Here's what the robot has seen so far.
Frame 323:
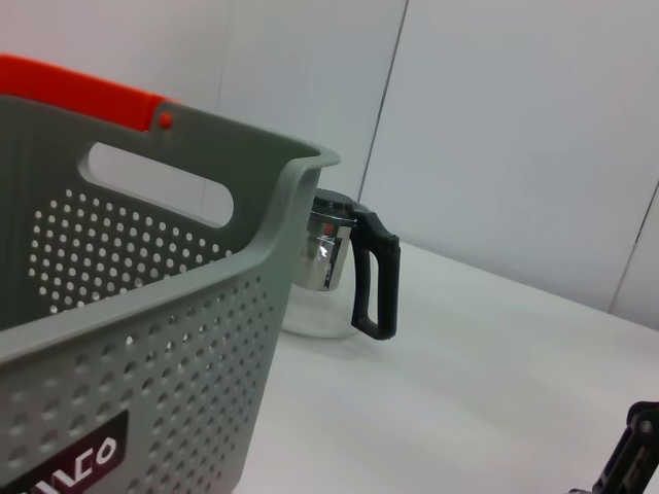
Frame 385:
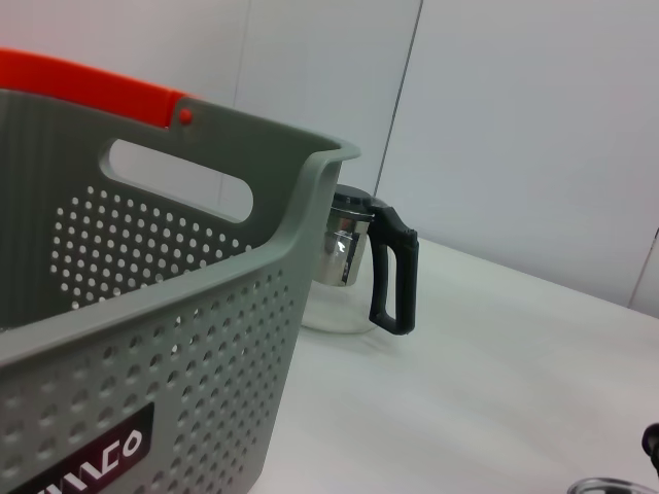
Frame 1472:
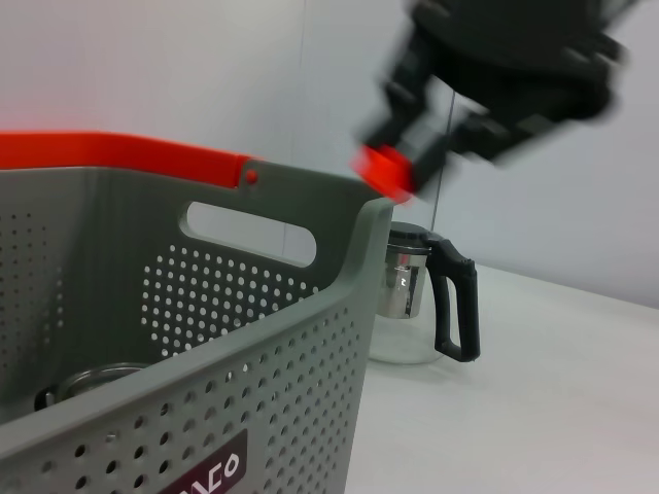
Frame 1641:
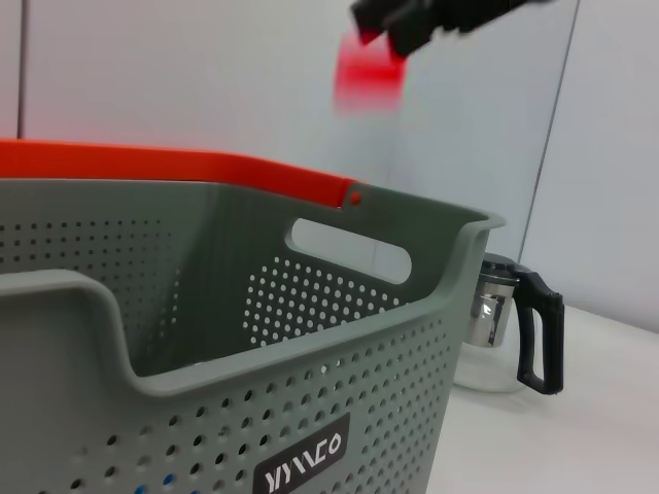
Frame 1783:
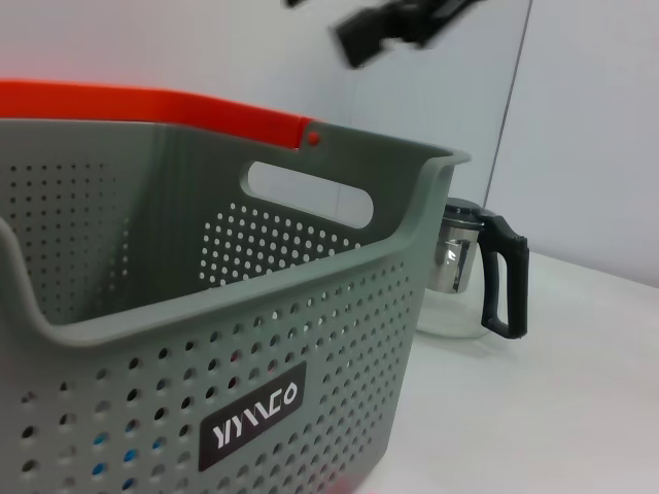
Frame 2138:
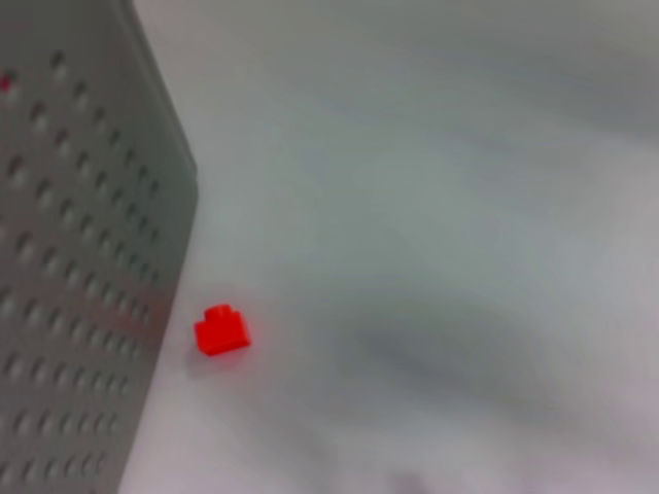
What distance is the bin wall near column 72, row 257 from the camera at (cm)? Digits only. 13.2
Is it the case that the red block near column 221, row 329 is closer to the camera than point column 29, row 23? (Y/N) N
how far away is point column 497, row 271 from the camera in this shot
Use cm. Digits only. 22.2
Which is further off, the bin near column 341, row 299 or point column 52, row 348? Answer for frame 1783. bin near column 341, row 299
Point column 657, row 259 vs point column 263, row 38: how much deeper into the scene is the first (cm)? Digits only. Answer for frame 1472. 28.5
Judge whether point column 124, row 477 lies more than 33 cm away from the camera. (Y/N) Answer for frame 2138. N
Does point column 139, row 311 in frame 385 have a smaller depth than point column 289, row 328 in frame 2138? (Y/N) Y
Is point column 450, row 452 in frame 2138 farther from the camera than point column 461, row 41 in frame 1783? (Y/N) N
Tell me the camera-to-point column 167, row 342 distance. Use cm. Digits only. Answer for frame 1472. 46.6
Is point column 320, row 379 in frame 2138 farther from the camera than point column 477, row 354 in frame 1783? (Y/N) N
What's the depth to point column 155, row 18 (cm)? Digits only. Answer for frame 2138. 25.3
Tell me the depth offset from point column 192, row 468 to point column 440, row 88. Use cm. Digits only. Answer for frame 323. 63.0
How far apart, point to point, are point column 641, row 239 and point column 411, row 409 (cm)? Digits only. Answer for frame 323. 52.0
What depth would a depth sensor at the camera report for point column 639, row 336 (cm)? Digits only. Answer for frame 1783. 68.2
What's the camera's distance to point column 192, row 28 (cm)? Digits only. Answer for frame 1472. 50.7
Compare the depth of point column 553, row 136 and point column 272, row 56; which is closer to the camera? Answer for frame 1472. point column 272, row 56
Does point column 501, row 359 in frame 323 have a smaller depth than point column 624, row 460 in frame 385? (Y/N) N
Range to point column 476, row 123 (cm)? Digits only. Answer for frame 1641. 79.8
